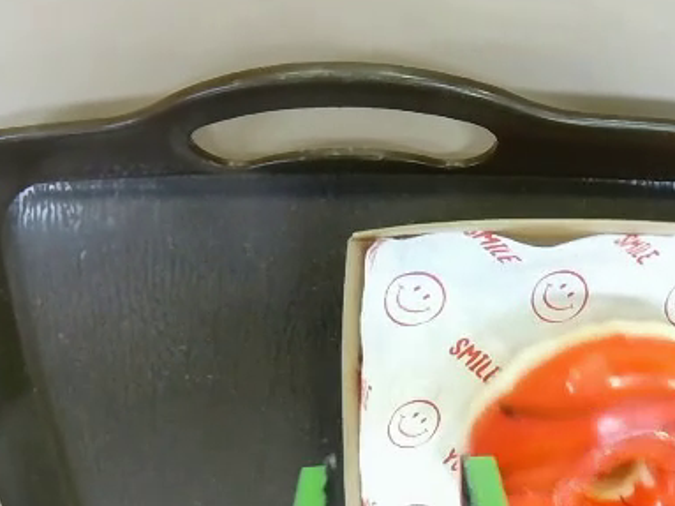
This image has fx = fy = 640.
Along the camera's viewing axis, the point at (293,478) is 23 centimeters out.
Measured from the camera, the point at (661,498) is 16 centimeters away.
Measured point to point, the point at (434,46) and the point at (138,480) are 19 centimeters apart.
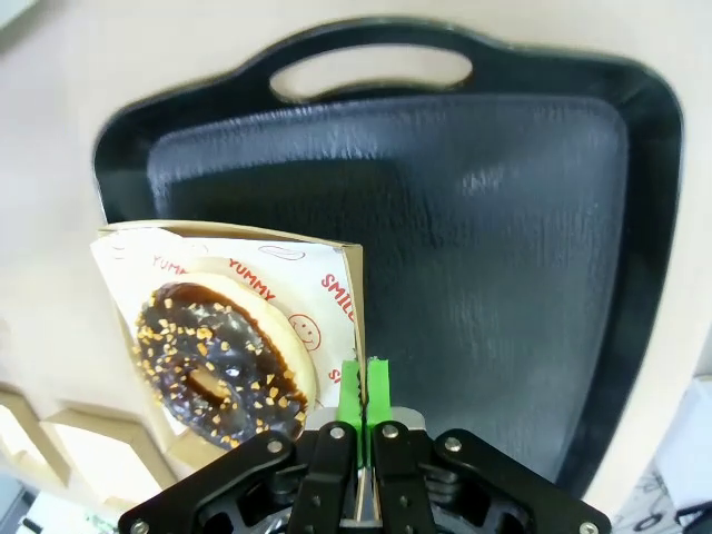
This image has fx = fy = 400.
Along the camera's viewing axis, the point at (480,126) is 17 centimeters out.
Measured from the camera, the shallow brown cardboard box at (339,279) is 14 centimeters away.
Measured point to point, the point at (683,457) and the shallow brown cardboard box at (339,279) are 179 centimeters apart.
